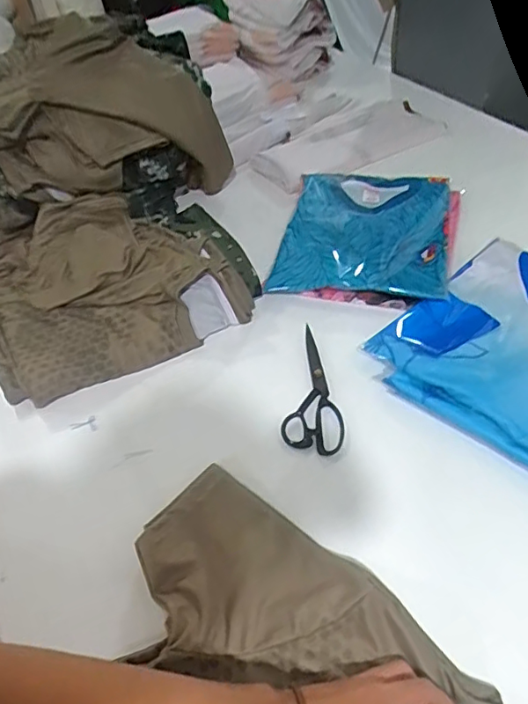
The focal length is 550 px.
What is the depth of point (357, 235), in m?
0.93
